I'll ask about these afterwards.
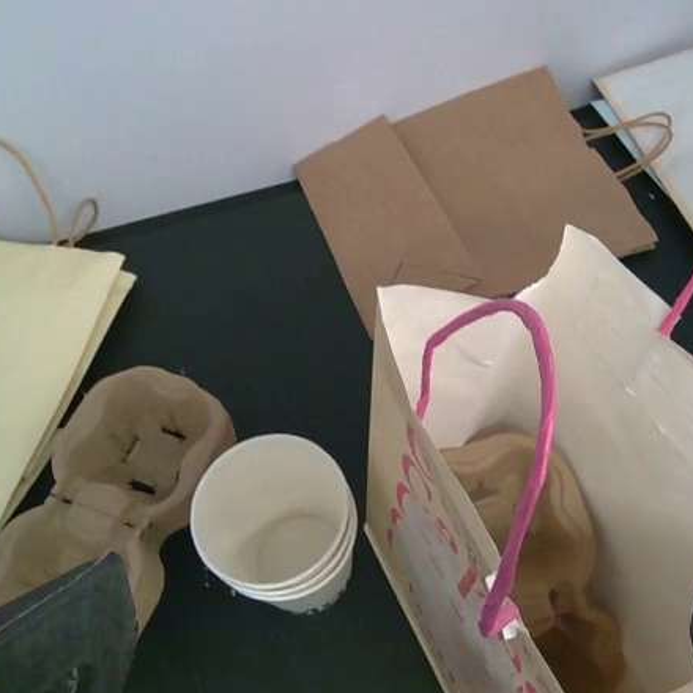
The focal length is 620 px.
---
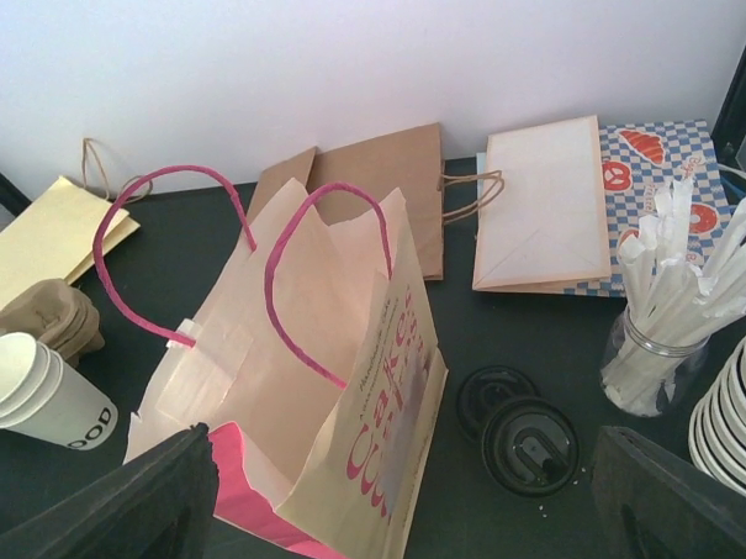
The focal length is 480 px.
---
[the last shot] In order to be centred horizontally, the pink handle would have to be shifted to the right.
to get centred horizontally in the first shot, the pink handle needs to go left.
